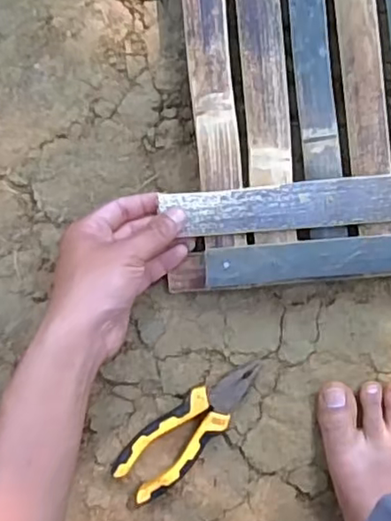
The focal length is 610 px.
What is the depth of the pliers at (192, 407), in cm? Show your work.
Edge pixels: (119, 478), (253, 362)
Actual size across the line of sight ≈ 15.0 cm
Size in the image = sqrt((253 - 119)^2 + (478 - 362)^2) = 177 px
Distance = focal length * actual size / size in the image = 610 * 15.0 / 177 = 51.7 cm
